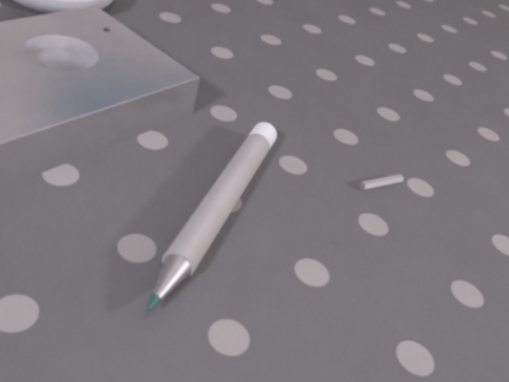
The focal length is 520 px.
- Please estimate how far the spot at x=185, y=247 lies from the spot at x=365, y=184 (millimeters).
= 130
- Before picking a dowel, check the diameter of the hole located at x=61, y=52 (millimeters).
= 39
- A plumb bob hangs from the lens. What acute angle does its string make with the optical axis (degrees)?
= 52
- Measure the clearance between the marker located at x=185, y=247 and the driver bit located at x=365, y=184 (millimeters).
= 56
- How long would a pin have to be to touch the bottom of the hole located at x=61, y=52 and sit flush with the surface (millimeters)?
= 8
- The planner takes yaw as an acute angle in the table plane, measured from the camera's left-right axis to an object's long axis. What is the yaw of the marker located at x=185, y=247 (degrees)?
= 71
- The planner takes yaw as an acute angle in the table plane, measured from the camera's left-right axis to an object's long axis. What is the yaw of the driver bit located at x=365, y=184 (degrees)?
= 30
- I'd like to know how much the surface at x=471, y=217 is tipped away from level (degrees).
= 0
